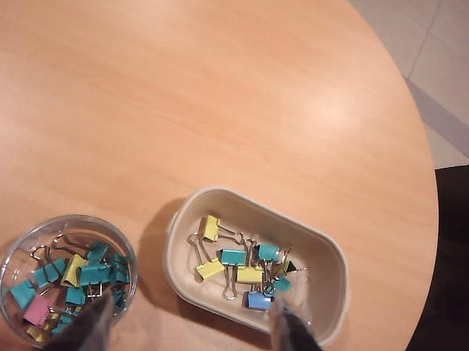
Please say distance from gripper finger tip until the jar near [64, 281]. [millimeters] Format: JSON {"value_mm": 246}
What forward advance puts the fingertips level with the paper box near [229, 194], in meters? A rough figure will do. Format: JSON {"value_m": 0.23}
